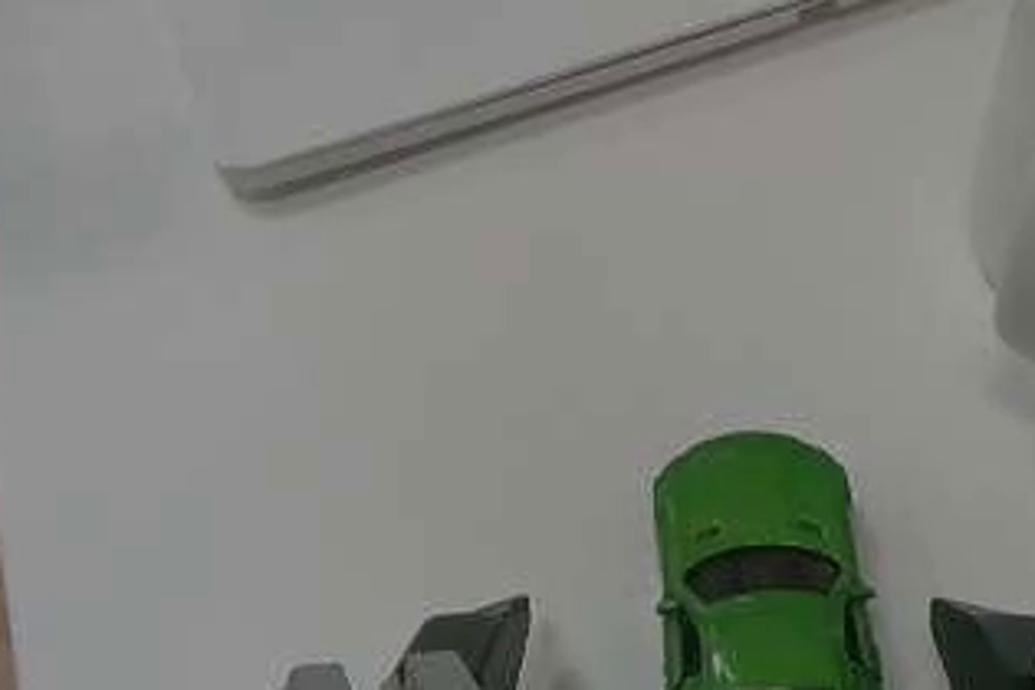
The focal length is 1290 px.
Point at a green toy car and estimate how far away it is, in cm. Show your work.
Pixel: (770, 648)
Edges: (662, 600), (869, 591)
Size in pixels = sqrt((869 - 662)^2 + (600 - 591)^2) = 207 px
Physical size ≈ 3.5 cm
Distance = focal length * physical size / size in pixels = 1290 * 3.5 / 207 = 21.8 cm
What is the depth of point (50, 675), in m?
0.239
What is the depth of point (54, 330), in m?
0.294
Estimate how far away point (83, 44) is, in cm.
36.2
